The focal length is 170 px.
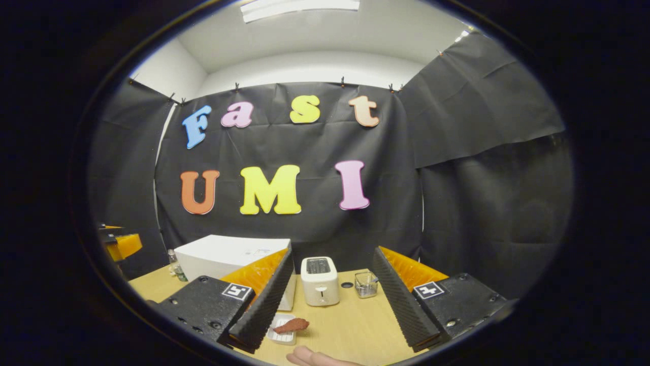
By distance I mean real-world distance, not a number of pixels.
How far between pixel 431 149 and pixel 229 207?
1221mm

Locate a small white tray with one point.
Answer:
[285, 338]

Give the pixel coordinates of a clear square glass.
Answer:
(366,283)

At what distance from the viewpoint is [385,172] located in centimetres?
93.1

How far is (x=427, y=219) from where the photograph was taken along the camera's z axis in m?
0.811

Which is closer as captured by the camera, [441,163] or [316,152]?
[441,163]

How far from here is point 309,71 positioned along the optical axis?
3.520 ft

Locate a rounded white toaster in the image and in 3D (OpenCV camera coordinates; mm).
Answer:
[319, 280], at (-23, 345, 444)

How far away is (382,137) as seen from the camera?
3.066 ft

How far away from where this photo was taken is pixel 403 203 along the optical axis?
0.890 m

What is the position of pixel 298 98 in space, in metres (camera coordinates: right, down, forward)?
(-0.196, -0.696, 0.961)

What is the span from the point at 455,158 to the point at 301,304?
991 mm

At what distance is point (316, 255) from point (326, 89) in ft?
4.143

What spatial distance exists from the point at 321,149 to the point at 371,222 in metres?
0.568

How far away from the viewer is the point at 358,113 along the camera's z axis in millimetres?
971

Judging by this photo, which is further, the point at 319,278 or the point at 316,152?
the point at 316,152

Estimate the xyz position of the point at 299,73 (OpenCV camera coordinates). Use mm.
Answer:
(-234, -1102, 1054)

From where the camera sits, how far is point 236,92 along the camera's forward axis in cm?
88.5

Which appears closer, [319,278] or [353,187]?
[319,278]

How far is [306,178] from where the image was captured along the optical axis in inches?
35.56
